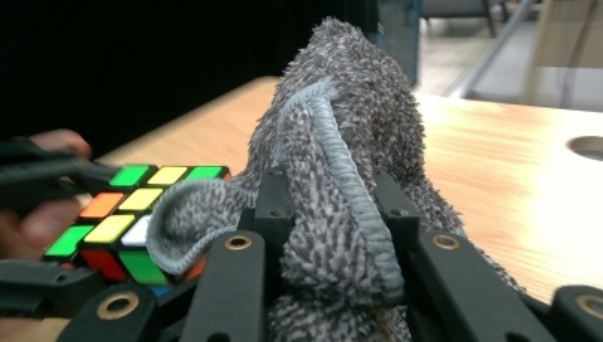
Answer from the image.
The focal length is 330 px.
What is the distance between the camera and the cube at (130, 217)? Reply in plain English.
The distance between the lens and the cube at (130, 217) is 137 mm.

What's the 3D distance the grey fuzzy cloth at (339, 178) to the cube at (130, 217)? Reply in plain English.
Straight-line distance, the grey fuzzy cloth at (339, 178) to the cube at (130, 217): 101 mm.

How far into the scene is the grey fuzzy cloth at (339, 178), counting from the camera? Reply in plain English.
The distance from the camera to the grey fuzzy cloth at (339, 178) is 83 mm.

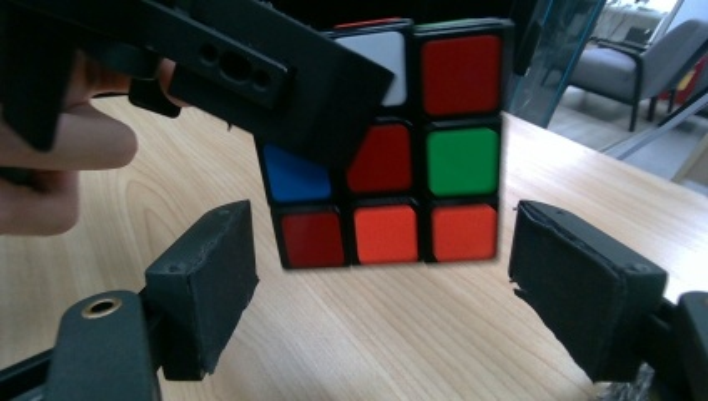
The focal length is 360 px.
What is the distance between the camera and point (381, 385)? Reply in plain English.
The distance between the lens and point (381, 385) is 163 mm.

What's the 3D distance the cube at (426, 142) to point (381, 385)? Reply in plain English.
Straight-line distance, the cube at (426, 142) to point (381, 385): 135 mm.

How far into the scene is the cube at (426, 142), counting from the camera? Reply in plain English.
The distance from the camera to the cube at (426, 142) is 66 mm.

